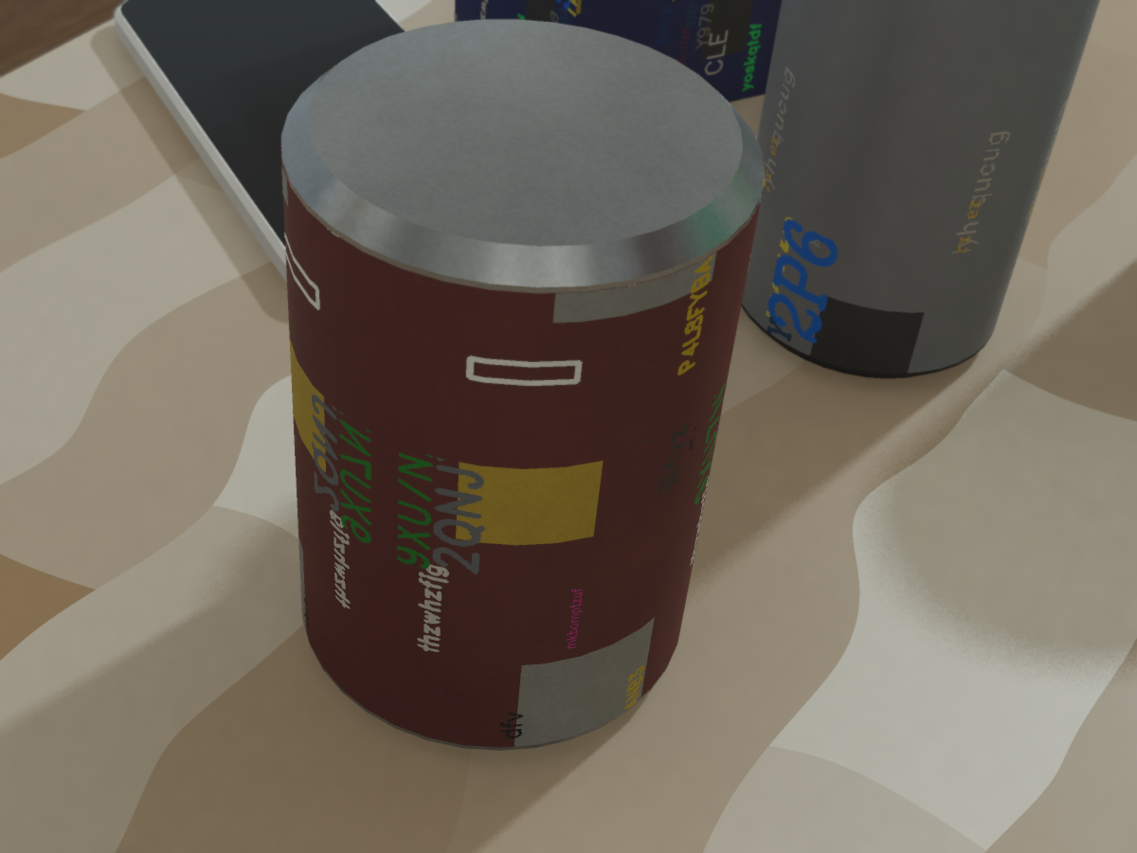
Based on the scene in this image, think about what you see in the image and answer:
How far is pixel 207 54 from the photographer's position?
0.454 metres

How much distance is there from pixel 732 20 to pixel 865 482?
0.165 metres

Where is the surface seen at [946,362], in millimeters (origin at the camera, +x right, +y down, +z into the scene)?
(89, -15, 376)

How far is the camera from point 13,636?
30.0cm

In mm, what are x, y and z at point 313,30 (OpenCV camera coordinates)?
(-75, -117, 469)

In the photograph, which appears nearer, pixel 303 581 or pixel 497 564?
pixel 497 564

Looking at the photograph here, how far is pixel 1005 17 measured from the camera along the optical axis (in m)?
0.314

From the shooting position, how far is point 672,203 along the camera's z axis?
228mm

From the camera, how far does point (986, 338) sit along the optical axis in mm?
384

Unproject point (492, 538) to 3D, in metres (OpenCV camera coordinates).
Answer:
(-0.012, 0.018, 0.249)

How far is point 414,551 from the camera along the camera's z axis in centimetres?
25.4

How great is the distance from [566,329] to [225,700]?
114 millimetres

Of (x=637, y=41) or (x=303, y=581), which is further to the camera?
(x=637, y=41)

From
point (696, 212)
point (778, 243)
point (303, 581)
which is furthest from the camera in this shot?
point (778, 243)

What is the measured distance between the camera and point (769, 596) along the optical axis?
32.3cm

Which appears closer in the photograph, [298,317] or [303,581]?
[298,317]

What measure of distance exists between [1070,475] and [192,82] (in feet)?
0.838

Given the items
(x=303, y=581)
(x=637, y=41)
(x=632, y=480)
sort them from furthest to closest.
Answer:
(x=637, y=41)
(x=303, y=581)
(x=632, y=480)

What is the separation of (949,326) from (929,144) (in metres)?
0.051

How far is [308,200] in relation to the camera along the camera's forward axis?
8.96 inches

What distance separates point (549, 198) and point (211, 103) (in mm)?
235

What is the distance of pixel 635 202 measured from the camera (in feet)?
0.746

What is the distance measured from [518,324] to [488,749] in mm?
95
